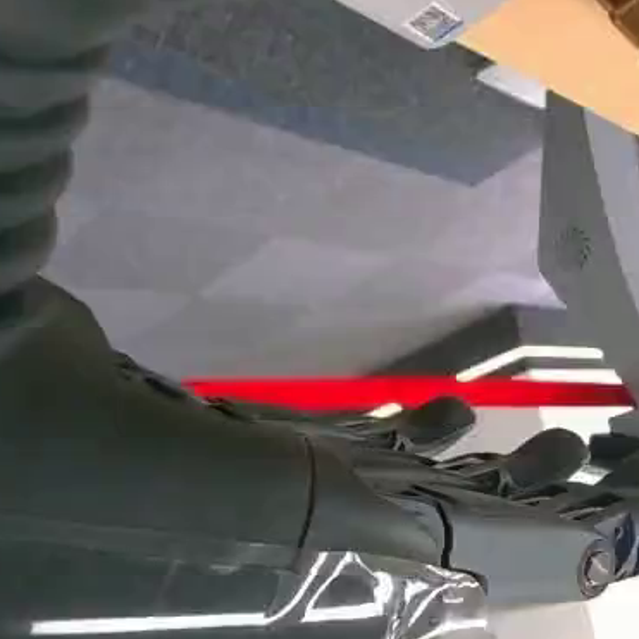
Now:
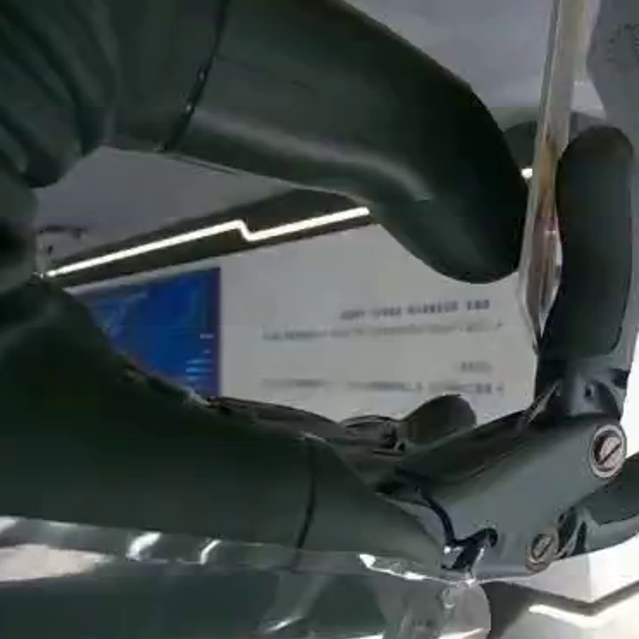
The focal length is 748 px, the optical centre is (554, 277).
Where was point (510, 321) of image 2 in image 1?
hidden
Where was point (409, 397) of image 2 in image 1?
hidden
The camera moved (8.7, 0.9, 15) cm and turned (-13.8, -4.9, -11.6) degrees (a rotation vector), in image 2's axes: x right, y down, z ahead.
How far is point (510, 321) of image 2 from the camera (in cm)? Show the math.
Match in image 1: hidden, so can't triangulate
Estimated depth: about 338.7 cm
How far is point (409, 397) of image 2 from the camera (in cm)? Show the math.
Match in image 1: hidden, so can't triangulate
Estimated depth: about 366.8 cm
